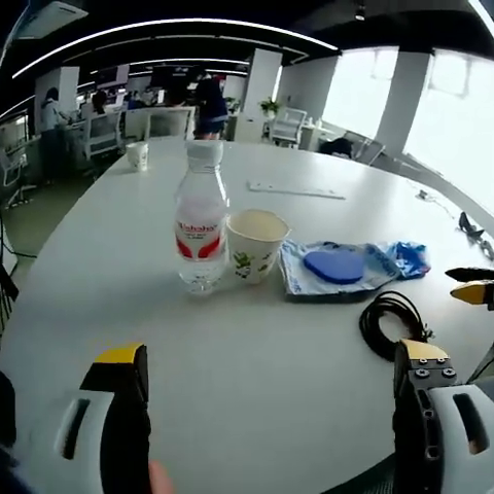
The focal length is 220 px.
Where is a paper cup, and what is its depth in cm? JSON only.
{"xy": [250, 242], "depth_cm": 23.3}
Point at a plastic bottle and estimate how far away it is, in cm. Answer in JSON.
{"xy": [203, 203], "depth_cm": 18.6}
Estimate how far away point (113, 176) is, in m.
0.496
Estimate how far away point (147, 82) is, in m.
2.154
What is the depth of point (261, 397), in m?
0.175
